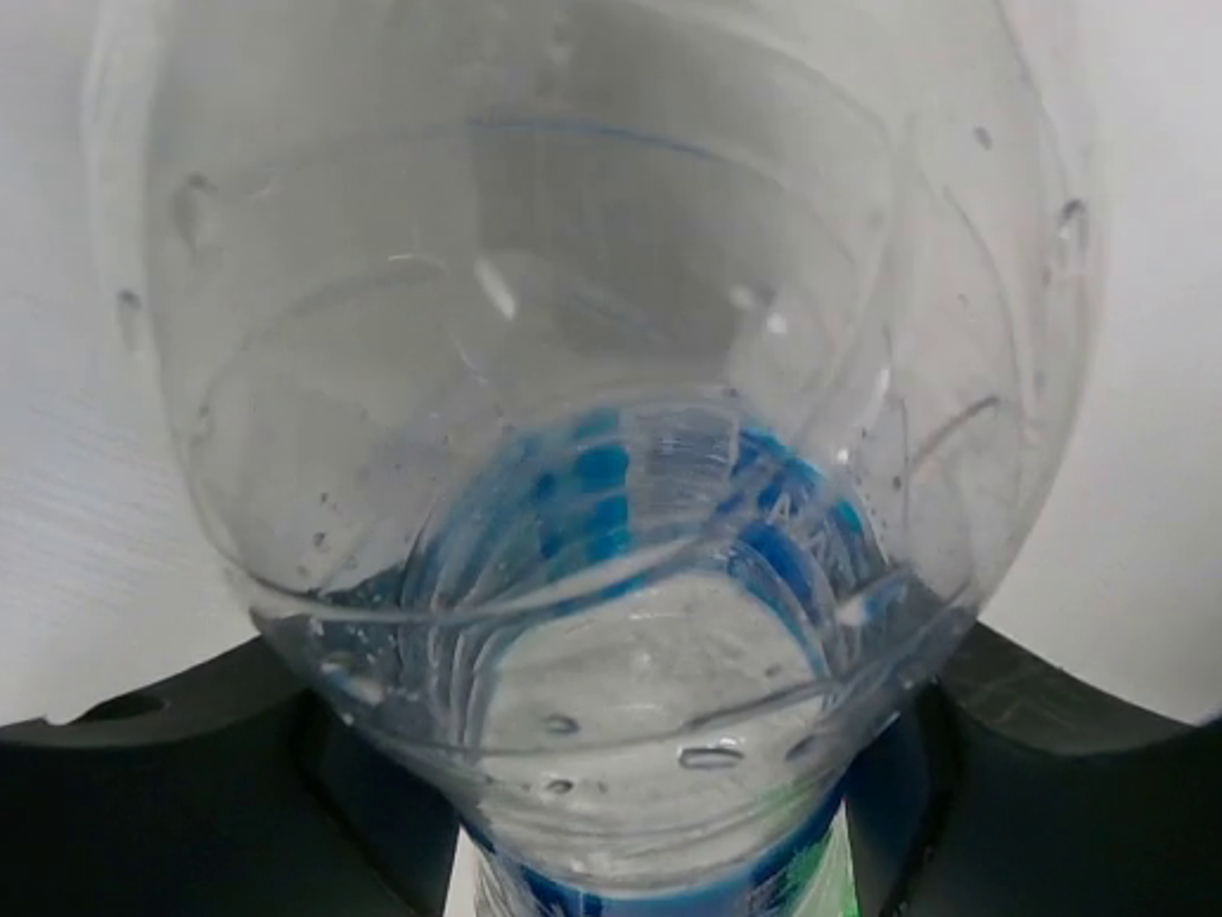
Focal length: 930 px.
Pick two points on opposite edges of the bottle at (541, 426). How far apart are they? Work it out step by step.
Actual size: about 20.2 cm
Endpoints: (171, 426), (1066, 426)
Size in pixels = 1066 - 171 = 895 px
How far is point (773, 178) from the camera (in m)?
0.174
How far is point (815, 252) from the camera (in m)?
0.184
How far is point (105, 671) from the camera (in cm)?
24.6
